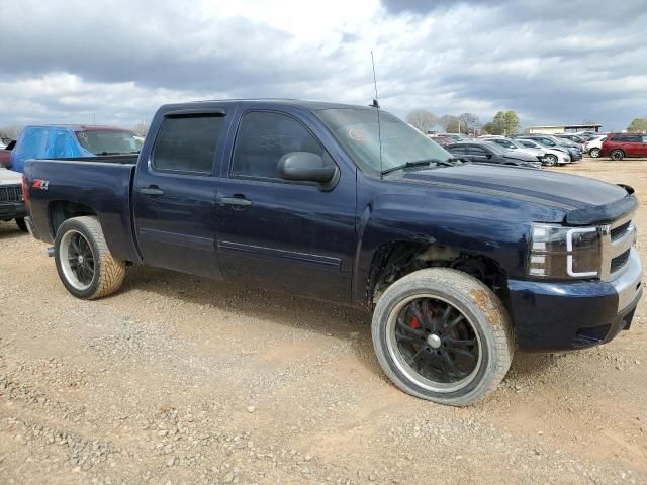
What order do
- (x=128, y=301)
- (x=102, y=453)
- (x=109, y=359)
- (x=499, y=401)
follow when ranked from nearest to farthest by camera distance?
1. (x=102, y=453)
2. (x=499, y=401)
3. (x=109, y=359)
4. (x=128, y=301)

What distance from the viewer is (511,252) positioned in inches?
119

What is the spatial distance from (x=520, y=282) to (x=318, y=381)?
1485mm

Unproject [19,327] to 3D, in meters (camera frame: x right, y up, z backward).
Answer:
(-2.60, -0.73, -4.71)

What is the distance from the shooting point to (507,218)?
303cm

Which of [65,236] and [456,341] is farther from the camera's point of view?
[65,236]

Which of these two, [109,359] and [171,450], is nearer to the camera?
[171,450]

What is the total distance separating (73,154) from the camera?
968 centimetres

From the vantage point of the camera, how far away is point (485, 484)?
2641mm

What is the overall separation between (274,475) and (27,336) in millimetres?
2838

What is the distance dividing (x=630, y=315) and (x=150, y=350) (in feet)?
11.0

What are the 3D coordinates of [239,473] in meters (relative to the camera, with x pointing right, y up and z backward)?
(-0.42, -1.15, -2.73)

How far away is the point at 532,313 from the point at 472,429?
0.74m

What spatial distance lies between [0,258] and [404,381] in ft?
20.6

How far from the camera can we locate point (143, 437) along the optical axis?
304 centimetres

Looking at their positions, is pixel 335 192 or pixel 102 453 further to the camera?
pixel 335 192

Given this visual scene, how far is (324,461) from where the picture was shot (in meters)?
2.83

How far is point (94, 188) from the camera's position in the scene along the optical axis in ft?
16.3

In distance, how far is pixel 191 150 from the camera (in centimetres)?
445

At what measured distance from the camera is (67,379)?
3729 millimetres

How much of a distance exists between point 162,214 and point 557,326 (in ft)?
10.0

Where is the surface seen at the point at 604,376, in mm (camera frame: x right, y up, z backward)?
(1905, -910, -3732)

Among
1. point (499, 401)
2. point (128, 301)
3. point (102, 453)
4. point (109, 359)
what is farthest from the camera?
point (128, 301)
